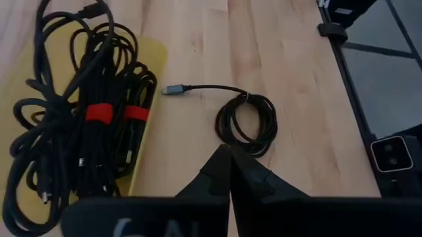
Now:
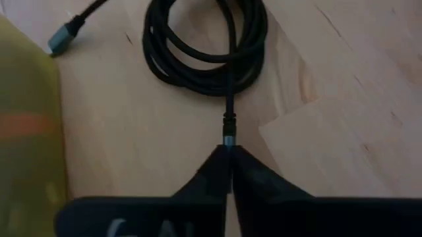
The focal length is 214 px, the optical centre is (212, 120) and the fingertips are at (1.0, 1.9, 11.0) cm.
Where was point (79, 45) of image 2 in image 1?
[182, 96]
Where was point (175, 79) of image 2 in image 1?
[229, 142]
